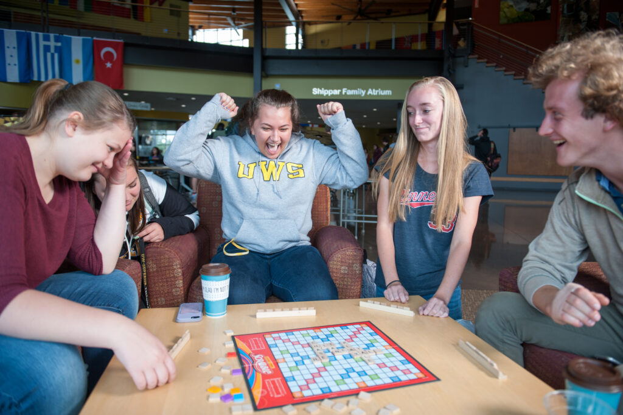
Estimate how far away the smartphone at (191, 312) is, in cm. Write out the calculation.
Opposite edges: (176, 314), (202, 314)
Physical size parallel to the image plane ≈ 7.9 cm
Size in pixels = 202 - 176 = 26 px
Focal length ≈ 410 px
Depth = focal length · physical size / size in pixels = 410 · 7.9 / 26 = 124.6 cm
